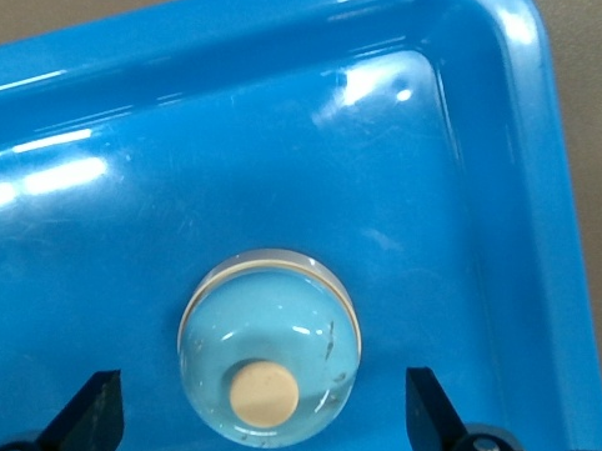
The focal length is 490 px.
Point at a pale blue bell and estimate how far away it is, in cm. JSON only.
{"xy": [269, 347], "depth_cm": 14.3}
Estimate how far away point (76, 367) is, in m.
0.182
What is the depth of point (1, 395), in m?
0.184
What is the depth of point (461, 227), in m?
0.174
